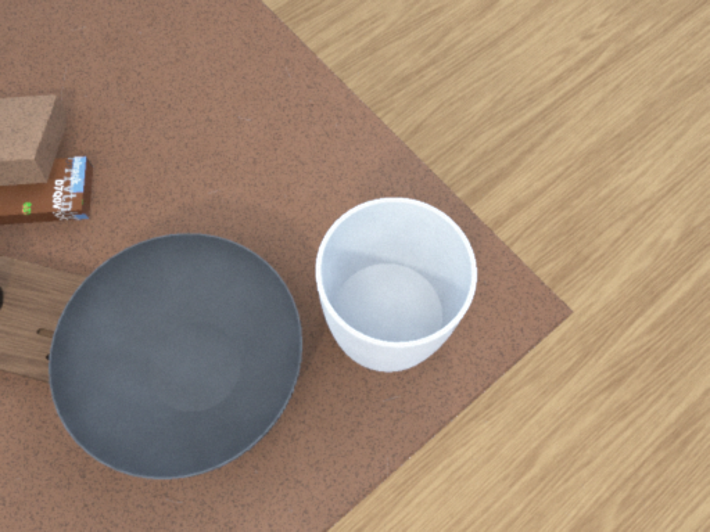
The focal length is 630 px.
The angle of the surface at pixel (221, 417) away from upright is 60 deg.
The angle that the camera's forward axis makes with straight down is 22 deg.
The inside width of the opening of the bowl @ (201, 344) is 16 cm.
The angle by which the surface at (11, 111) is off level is 17 deg.
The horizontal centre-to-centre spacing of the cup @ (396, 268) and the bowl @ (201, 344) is 14 cm.
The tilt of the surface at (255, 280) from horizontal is 53 deg.
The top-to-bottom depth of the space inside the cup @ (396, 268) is 9 cm.
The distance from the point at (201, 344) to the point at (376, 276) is 14 cm.
